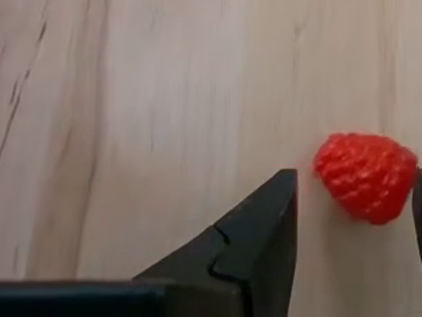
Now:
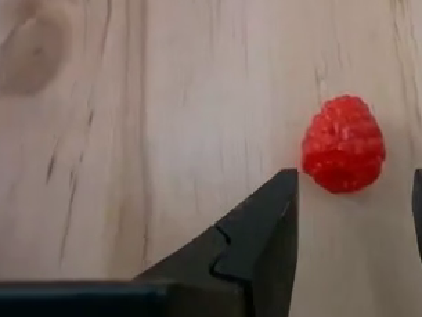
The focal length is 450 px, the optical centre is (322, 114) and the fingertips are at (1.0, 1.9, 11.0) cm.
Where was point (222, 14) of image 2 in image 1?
out of view
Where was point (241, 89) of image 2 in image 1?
[215, 28]
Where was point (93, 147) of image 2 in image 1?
[42, 64]
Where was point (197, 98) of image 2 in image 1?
[165, 30]
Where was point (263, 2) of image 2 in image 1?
out of view
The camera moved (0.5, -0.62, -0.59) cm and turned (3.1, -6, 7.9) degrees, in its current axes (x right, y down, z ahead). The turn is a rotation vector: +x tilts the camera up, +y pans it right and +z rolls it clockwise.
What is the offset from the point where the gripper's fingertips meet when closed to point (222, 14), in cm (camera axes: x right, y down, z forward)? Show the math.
In image 1: out of view, so can't triangulate
Depth ~ 14.2 cm
Right of the camera = (x - centre x) * depth / focal length = (222 - 322) * 14.2 / 450 = -3.2 cm
Down from the camera = (y - centre y) * depth / focal length = (14 - 114) * 14.2 / 450 = -3.2 cm
Offset = (right, down, depth) - fingertips = (-3.2, -3.2, 14.2) - (1.0, 1.9, 11.0) = (-4.2, -5.1, 3.2) cm
Between the fingers? no
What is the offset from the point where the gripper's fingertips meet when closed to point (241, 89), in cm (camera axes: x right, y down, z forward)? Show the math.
In image 1: (215, 28)
Lens distortion: small
Without the rotation = (215, 28) rotated by (-3.1, 6, -7.9) degrees = (255, 66)
Shift in y = 66 - 89 = -23 px
Pixels from centre = 66 - 114 = -48 px
Depth = (focal length * move down - pixels from centre * move ahead) / shift = (450 * (-0.62) - (-48) * (-0.59)) / (-23) = (-279 - 28.32) / (-23) = -307.32 / (-23) = 13.4 cm
Right of the camera = (x - centre x) * depth / focal length = (241 - 322) * 13.4 / 450 = -2.4 cm
Down from the camera = (y - centre y) * depth / focal length = (89 - 114) * 13.4 / 450 = -0.7 cm
Offset = (right, down, depth) - fingertips = (-2.4, -0.7, 13.4) - (1.0, 1.9, 11.0) = (-3.4, -2.6, 2.4) cm
Between the fingers? no
